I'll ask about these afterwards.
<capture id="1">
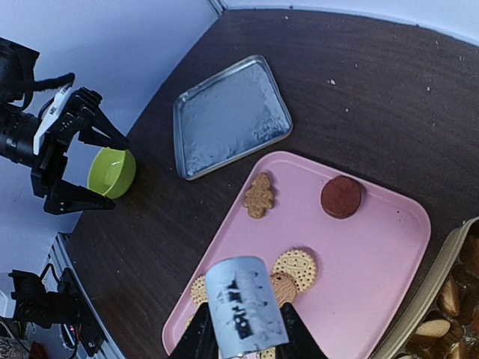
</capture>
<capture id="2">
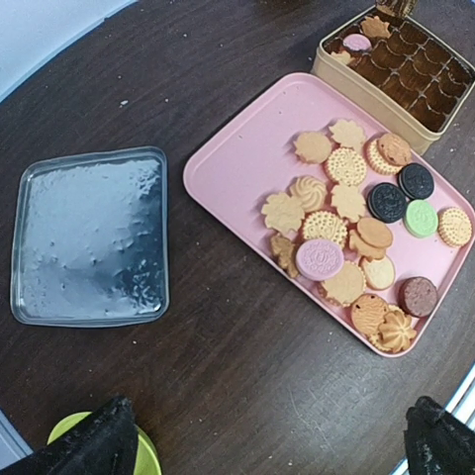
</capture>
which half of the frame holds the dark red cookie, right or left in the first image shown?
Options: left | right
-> right
